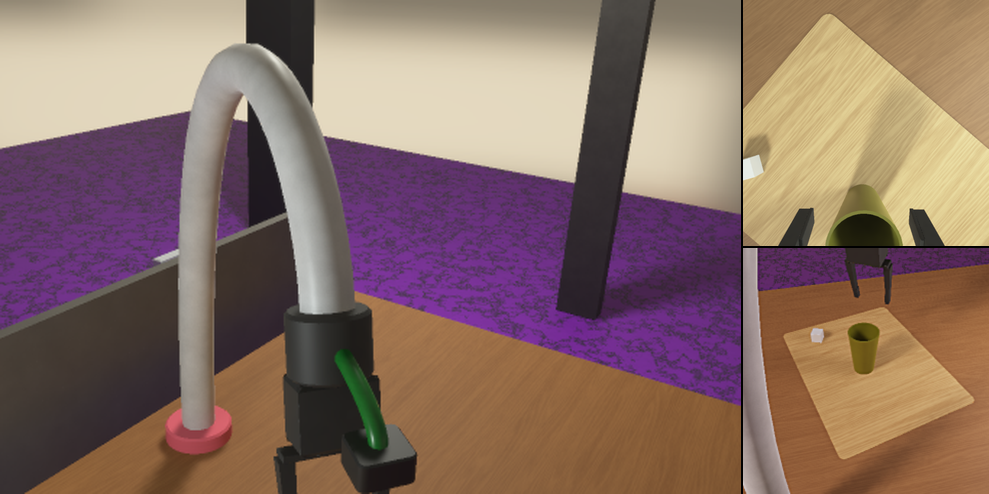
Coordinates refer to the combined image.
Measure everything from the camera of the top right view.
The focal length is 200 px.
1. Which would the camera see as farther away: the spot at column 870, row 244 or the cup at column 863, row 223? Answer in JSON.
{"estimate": "cup at column 863, row 223"}
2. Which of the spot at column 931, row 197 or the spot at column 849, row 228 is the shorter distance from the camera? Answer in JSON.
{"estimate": "spot at column 849, row 228"}
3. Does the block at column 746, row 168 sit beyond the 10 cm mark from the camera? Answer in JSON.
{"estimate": true}
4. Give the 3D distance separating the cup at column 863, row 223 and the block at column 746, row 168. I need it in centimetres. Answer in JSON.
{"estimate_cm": 17.6}
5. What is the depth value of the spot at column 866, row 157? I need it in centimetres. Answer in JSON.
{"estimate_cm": 29.8}
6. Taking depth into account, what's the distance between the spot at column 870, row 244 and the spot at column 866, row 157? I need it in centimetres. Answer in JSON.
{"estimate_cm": 11.0}
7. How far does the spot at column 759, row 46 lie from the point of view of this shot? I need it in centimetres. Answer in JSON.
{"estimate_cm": 29.2}
